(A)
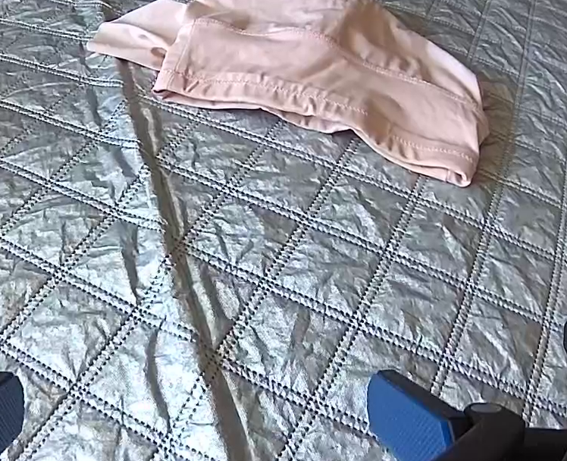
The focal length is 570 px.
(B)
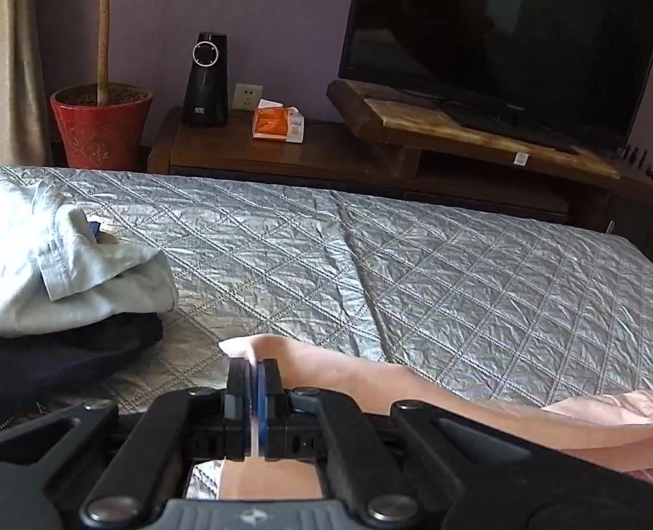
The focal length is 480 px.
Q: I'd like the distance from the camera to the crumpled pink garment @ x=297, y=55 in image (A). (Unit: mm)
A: 393 mm from the camera.
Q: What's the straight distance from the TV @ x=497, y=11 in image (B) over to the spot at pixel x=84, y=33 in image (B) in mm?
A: I get 1201 mm.
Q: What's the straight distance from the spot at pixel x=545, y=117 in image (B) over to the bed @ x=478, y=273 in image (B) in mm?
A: Roughly 1011 mm in a straight line.
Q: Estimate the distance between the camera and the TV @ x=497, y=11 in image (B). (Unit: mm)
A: I'd estimate 1108 mm.
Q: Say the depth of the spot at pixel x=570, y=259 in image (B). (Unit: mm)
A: It's about 679 mm away.
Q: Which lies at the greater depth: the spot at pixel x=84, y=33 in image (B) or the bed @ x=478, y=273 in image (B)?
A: I'd go with the spot at pixel x=84, y=33 in image (B).
